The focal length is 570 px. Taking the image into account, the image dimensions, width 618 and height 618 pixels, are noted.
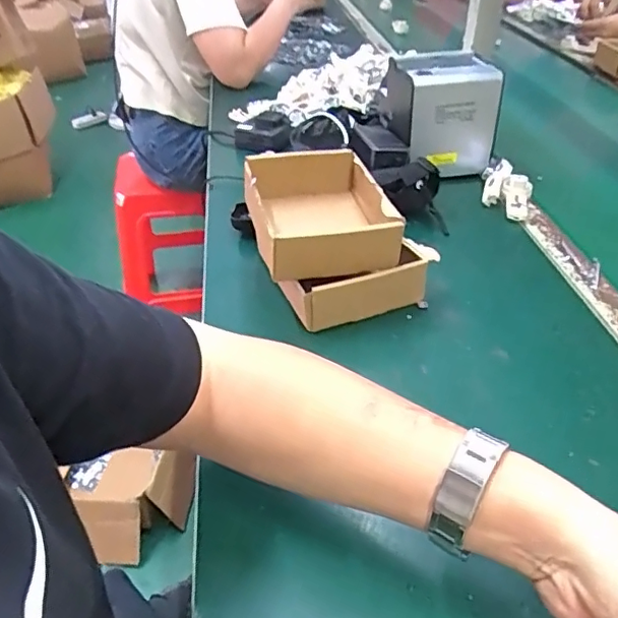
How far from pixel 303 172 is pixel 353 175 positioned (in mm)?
67

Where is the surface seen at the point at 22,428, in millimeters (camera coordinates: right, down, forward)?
(-137, 57, 278)

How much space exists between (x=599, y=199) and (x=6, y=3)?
7.040 ft

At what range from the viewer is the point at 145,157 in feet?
4.39

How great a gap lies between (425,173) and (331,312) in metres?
0.26

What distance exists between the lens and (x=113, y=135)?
2727 millimetres

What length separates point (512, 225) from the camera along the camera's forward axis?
2.390 ft

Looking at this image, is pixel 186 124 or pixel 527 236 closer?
pixel 527 236

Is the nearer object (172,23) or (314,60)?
(172,23)

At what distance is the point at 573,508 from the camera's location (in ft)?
0.90

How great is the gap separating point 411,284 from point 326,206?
0.16 meters

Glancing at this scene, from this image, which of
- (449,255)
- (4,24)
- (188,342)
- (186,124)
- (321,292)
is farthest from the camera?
(4,24)

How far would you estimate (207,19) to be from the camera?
1.12m

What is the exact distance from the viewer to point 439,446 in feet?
1.03

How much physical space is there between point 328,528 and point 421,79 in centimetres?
58.2

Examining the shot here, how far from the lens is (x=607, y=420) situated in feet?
1.55

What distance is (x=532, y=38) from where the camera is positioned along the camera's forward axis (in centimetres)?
154.0

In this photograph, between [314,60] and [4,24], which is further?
[4,24]

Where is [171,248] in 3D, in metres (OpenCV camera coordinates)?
(-0.427, -0.188, 1.786)

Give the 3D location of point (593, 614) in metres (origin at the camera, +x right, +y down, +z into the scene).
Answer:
(0.133, 0.143, 0.265)

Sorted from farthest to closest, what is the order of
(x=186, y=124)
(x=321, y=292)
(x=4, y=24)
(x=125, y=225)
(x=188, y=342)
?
(x=4, y=24) > (x=125, y=225) > (x=186, y=124) > (x=321, y=292) > (x=188, y=342)

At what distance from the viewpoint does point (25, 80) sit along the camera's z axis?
85.75 inches

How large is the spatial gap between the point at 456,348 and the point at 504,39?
1316 millimetres
